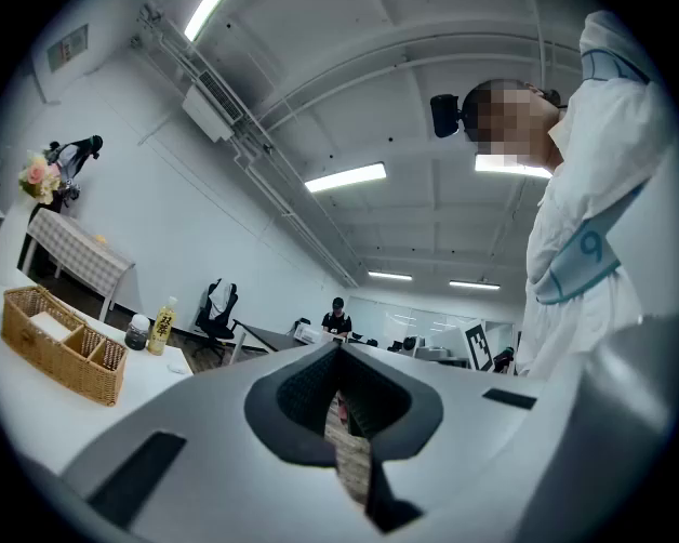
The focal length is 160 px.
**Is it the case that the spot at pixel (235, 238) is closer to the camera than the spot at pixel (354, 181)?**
no

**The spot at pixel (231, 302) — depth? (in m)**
2.44 m

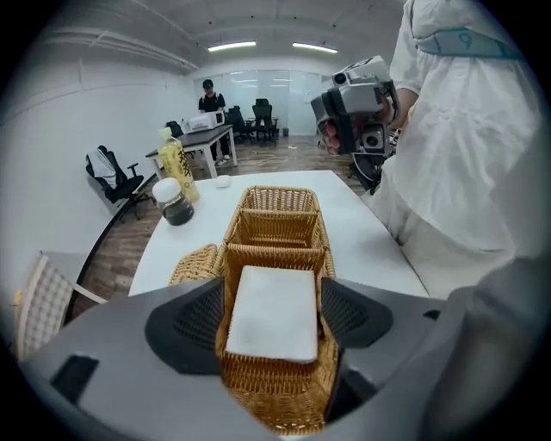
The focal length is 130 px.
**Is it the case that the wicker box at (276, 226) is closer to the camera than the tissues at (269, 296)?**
no

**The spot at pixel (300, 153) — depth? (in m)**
3.02 m

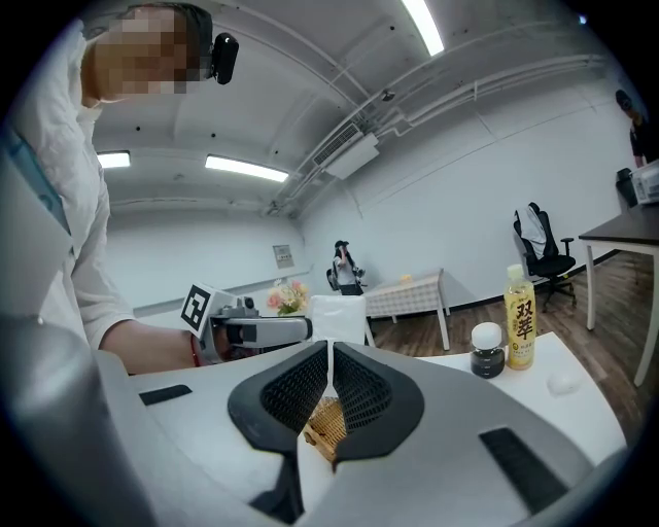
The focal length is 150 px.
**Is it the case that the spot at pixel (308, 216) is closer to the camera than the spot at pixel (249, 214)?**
no

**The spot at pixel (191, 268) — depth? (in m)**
2.13 m

